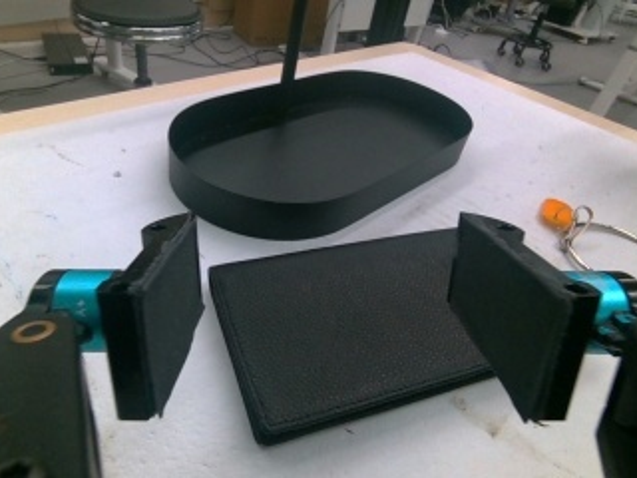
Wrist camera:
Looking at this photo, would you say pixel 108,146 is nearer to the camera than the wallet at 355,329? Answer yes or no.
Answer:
no
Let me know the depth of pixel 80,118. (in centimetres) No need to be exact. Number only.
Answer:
35
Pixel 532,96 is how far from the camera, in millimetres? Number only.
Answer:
642
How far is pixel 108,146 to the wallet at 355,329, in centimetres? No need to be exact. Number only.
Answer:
24
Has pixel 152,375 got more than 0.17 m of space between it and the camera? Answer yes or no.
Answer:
no
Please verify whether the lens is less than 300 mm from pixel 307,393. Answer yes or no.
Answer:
yes
